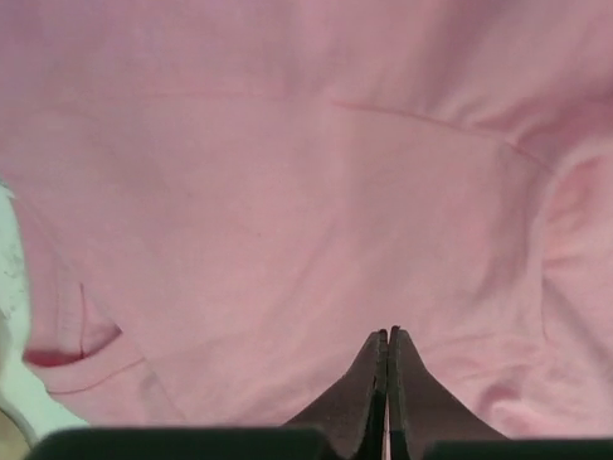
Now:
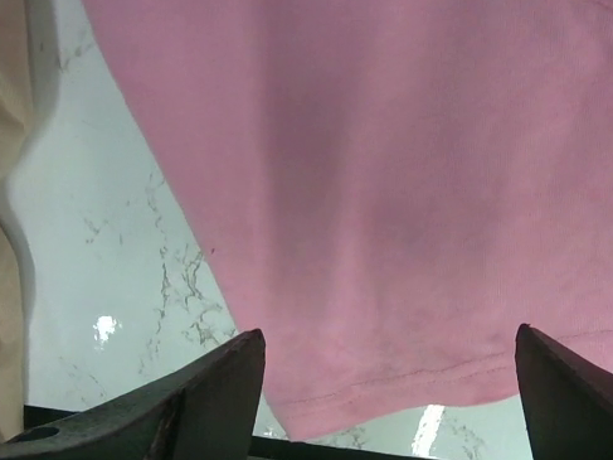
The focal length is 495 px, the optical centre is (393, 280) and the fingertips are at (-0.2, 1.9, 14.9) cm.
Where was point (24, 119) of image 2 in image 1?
out of view
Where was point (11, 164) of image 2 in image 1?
out of view
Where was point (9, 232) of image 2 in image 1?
[8, 413]
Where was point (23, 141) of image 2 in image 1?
out of view
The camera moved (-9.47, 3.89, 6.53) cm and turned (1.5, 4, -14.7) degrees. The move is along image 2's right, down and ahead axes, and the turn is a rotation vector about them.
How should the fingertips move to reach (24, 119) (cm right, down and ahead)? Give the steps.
Match in image 1: out of view, so can't triangulate
Estimated depth ≈ 14.0 cm
Right of the camera ≈ -10.6 cm
Down from the camera ≈ -4.6 cm
Offset = (right, down, depth) - fingertips = (-10.6, -4.6, 14.0) - (-0.2, 1.9, 14.9) = (-10.4, -6.5, -0.9) cm
Is that point where the fingertips would close? no
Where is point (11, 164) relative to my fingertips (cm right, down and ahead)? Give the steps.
Match in image 1: out of view, so can't triangulate
Estimated depth ≈ 15.1 cm
Right of the camera ≈ -11.8 cm
Down from the camera ≈ -3.6 cm
Offset = (right, down, depth) - fingertips = (-11.8, -3.6, 15.1) - (-0.2, 1.9, 14.9) = (-11.6, -5.5, 0.2) cm
Is that point where the fingertips would close? no
